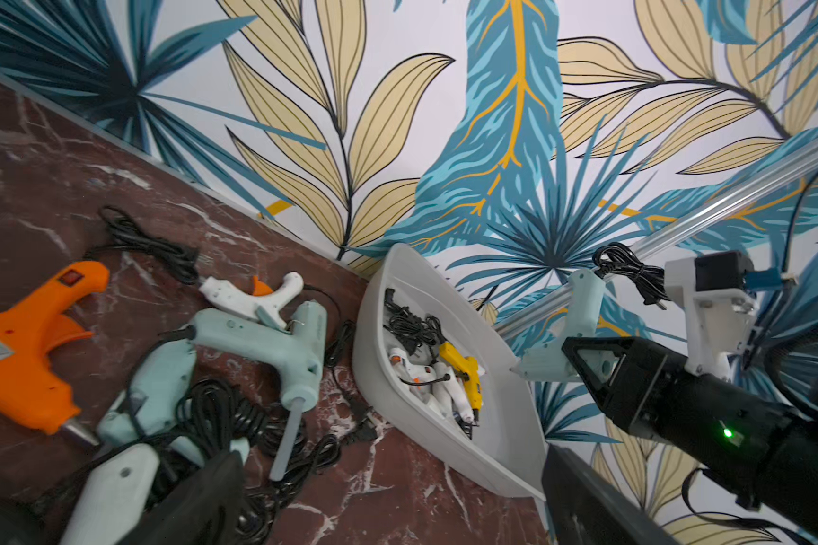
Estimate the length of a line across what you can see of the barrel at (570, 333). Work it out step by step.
Real size ≈ 12.2 cm
Endpoints: (540, 381), (604, 281)
Size in the image = √((604 - 540)² + (381 - 281)²) = 119 px
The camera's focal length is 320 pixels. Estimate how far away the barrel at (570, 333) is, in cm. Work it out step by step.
Distance from the camera = focal length · real size / size in the image = 320 · 12.2 / 119 = 32.8 cm
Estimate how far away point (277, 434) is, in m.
0.342
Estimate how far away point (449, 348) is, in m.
0.646
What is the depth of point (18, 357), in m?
0.219
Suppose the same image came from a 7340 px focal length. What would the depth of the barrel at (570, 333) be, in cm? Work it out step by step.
Distance from the camera = focal length · real size / size in the image = 7340 · 12.2 / 119 = 752.5 cm
